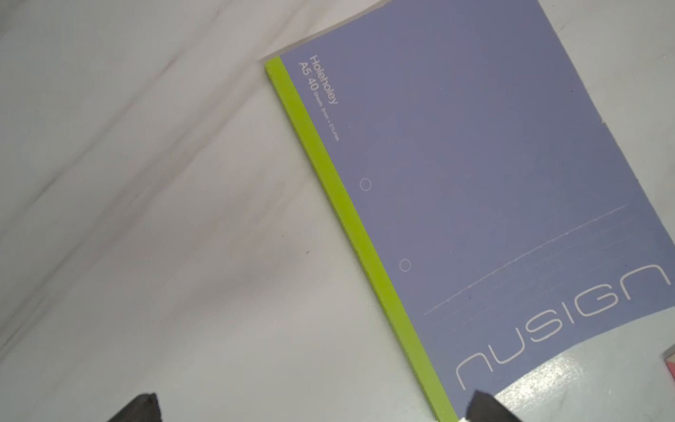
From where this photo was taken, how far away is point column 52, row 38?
about 16.7 centimetres
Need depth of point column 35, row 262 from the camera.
about 15.1 centimetres
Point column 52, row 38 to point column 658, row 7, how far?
about 36.3 centimetres
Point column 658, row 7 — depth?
about 22.7 centimetres
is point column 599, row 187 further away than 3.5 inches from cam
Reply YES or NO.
YES
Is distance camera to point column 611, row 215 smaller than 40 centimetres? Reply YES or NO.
YES
